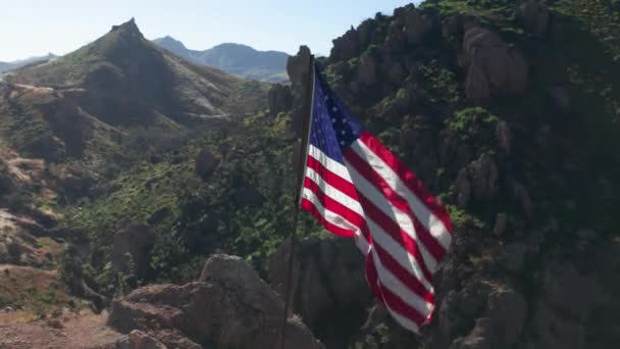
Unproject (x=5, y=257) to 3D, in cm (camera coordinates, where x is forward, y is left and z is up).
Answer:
(4250, 2181, -595)

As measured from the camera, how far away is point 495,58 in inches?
1832

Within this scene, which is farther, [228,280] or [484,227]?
[484,227]

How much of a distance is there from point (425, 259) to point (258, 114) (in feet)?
210

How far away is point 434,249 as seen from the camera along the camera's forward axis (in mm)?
11141

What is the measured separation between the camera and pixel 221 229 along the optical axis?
1829 inches

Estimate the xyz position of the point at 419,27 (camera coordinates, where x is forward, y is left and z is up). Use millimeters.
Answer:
(53812, -9944, 13367)

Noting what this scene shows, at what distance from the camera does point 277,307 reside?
64.4 feet

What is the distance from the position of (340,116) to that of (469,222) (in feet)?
91.5

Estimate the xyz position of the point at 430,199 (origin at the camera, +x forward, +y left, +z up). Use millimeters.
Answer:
(11414, -2325, -481)

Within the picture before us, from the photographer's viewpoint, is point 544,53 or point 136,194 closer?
point 544,53

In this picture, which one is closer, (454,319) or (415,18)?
(454,319)

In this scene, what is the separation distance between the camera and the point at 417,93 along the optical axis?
47.7 meters

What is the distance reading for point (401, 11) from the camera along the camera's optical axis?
59875mm

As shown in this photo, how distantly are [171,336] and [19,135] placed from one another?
71.7m

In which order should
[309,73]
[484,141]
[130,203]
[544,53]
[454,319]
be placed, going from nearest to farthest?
1. [309,73]
2. [454,319]
3. [484,141]
4. [544,53]
5. [130,203]

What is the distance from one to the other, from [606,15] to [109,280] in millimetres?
49987

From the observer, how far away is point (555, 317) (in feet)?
111

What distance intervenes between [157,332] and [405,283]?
9050 millimetres

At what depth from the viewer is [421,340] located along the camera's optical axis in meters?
33.7

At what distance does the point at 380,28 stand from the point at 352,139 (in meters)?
48.9

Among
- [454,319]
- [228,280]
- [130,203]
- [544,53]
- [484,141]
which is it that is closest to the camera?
[228,280]

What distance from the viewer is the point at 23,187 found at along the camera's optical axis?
62.9 metres
